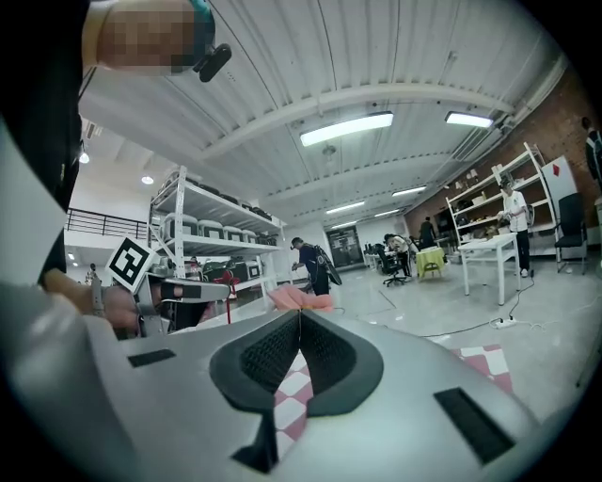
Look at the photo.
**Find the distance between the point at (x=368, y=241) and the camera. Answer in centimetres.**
493.3cm

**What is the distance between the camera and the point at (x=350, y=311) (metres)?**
2.455m

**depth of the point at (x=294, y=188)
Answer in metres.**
3.394m

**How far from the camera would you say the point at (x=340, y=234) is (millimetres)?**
5167mm

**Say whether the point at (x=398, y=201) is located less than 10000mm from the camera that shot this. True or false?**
true

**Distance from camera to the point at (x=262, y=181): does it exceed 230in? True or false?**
false

